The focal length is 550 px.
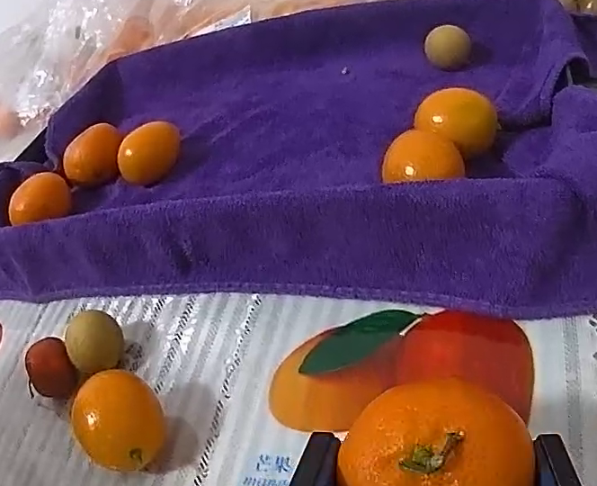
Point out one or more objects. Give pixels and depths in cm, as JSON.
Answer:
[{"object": "kumquat", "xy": [117, 420], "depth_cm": 15.9}, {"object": "mandarin", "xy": [436, 474], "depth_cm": 9.1}, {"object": "purple towel", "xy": [326, 227], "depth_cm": 18.6}, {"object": "red fruit", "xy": [49, 366], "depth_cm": 20.1}, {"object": "brown longan", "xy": [448, 45], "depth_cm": 29.0}]

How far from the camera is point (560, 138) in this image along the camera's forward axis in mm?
170

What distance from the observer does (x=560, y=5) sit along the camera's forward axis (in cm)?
26.7

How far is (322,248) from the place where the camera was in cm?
19.1

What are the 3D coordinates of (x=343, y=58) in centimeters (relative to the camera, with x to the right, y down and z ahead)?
(2.5, -11.9, 34.5)

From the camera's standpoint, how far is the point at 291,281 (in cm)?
20.2

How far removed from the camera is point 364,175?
0.24 m

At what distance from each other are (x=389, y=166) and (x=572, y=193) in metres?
0.07

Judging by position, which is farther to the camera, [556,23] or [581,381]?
[556,23]

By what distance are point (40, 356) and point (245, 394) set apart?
0.09 metres

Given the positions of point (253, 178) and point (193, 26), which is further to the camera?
point (193, 26)

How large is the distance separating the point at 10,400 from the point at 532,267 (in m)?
0.22

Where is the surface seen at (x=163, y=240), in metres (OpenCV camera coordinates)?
(-0.054, -0.002, 0.216)

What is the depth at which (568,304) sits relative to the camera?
0.16 metres

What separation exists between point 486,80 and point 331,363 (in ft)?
0.61

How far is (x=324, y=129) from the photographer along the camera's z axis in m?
0.29

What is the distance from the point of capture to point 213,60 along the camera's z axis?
38.3 cm

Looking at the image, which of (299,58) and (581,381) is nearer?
(581,381)
